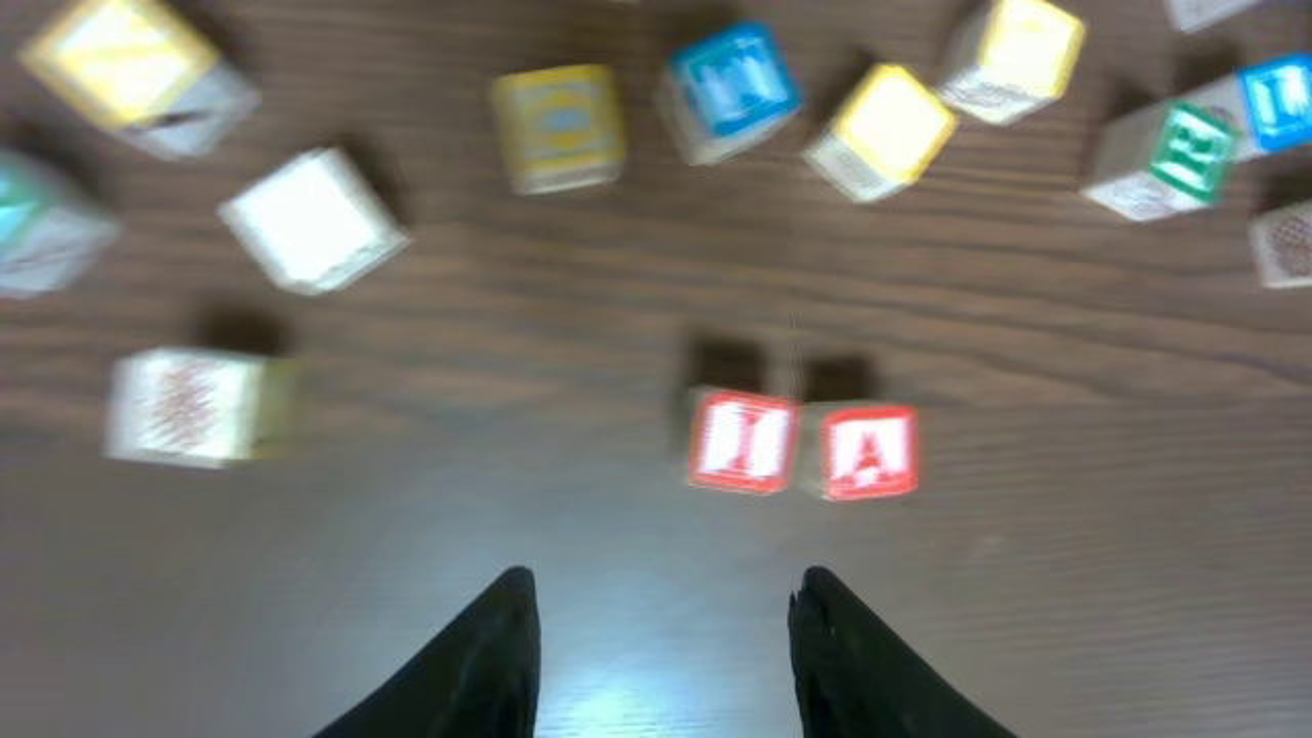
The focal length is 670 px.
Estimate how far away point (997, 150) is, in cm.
25.7
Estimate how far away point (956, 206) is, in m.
0.255
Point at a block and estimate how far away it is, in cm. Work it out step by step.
Pixel: (872, 152)
Edges: (844, 106), (921, 170)
Span in the image = √((921 − 844)² + (170 − 106)²) = 100 px
Actual span ≈ 3.3 cm
Distance = focal length × actual span / span in the image = 670 × 3.3 / 100 = 22.1 cm
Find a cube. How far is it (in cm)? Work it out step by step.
Pixel: (1013, 48)
Edges: (953, 38), (1067, 80)
Span in the image = √((1067 − 953)² + (80 − 38)²) = 121 px
Actual span ≈ 4.3 cm
Distance = focal length × actual span / span in the image = 670 × 4.3 / 121 = 23.8 cm
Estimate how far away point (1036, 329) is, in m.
0.261
